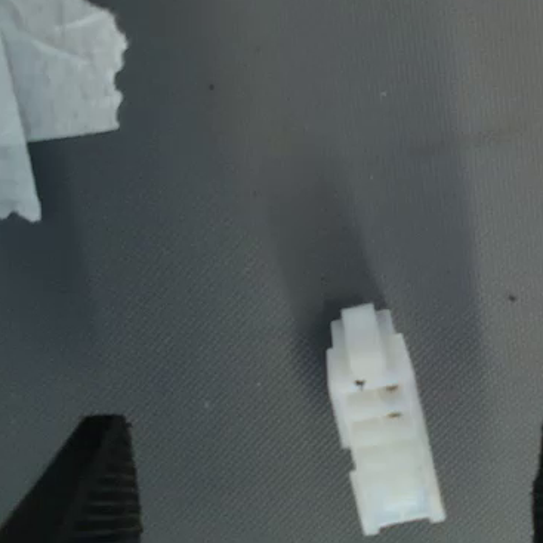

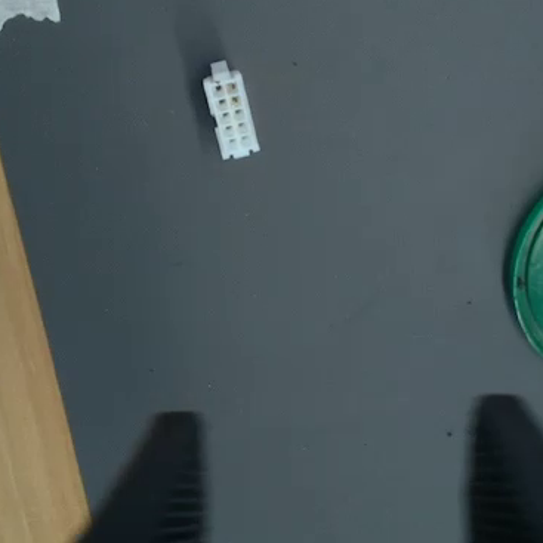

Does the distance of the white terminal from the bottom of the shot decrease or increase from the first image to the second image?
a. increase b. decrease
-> a.
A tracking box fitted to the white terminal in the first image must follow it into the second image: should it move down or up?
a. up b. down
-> a.
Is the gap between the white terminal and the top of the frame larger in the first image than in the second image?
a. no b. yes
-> b.
